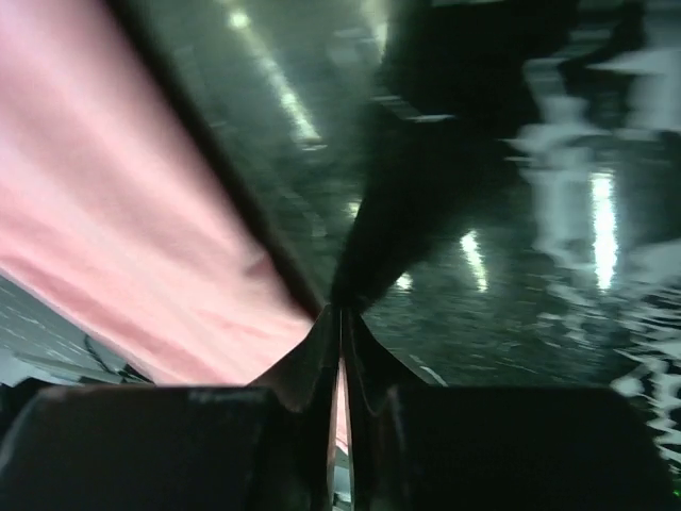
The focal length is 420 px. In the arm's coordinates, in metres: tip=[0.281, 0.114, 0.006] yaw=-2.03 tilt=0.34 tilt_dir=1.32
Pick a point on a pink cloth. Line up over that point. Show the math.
Pink cloth: pixel (121, 233)
Where the gripper would land: (341, 309)
Error right in the image ≈ -0.075 m
Error up in the image ≈ 0.024 m
Image right, in the arm's axes = (cos(yaw), sin(yaw)) = (cos(-2.03), sin(-2.03)) = (-0.443, -0.896)
Image up, in the arm's axes = (-sin(yaw), cos(yaw)) = (0.896, -0.443)
Move = error right × image right + error up × image up = -0.075 × (-0.443, -0.896) + 0.024 × (0.896, -0.443) = (0.055, 0.057) m
Target = tip + move = (0.281, 0.114) + (0.055, 0.057) = (0.336, 0.171) m
Distance to move = √(0.055² + 0.057²) = 0.079 m
Lined up already (within 0.02 m)? 0.079 ≥ 0.02, so no
